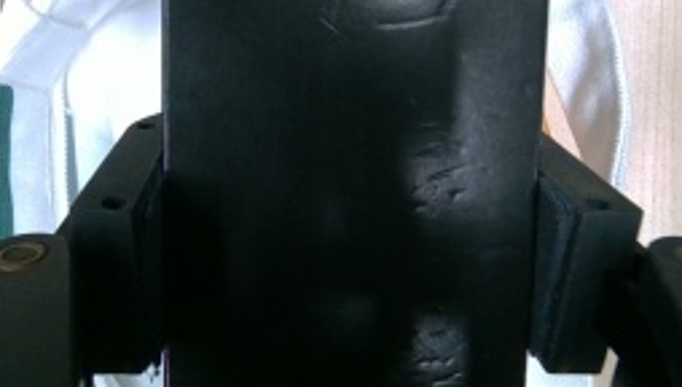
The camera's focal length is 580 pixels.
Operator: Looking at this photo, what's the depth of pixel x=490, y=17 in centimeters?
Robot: About 8.1cm.
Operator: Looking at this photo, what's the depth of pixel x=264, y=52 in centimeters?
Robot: About 8.0cm.
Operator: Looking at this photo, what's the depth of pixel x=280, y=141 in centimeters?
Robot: About 8.2cm.
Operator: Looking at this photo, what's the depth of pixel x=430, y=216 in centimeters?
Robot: About 8.5cm.
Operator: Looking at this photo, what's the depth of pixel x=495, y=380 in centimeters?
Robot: About 9.0cm.
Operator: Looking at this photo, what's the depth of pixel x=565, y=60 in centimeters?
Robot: About 18.9cm.
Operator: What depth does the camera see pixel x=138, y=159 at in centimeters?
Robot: About 8.7cm.
